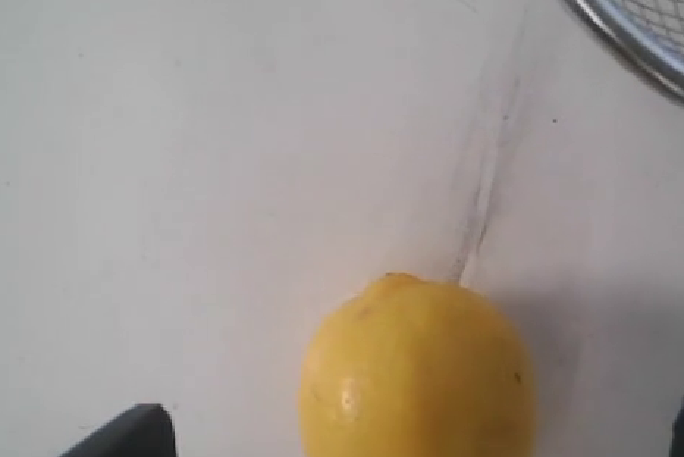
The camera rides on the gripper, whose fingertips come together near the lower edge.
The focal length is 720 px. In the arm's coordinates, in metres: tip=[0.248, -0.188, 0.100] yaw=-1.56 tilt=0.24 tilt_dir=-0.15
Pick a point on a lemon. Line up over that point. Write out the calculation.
Lemon: at (420, 412)
Spot straight below the gripper: (418, 398)
Error right in the picture ≈ 0.000 m
Error up in the picture ≈ -0.002 m
Picture right, in the arm's axes = (cos(yaw), sin(yaw)) = (cos(-1.56), sin(-1.56)) = (0.011, -1.000)
Picture up, in the arm's axes = (-sin(yaw), cos(yaw)) = (1.000, 0.011)
Move = error right × picture right + error up × picture up = 0.000 × (0.011, -1.000) + (-0.002) × (1.000, 0.011) = (-0.002, 0.000) m
Target = tip + move = (0.248, -0.188) + (-0.002, 0.000) = (0.246, -0.188) m
Distance to move = √((-0.002)² + 0.000²) = 0.002 m
Lined up to begin with (within 0.02 m)? 0.002 < 0.02, so yes
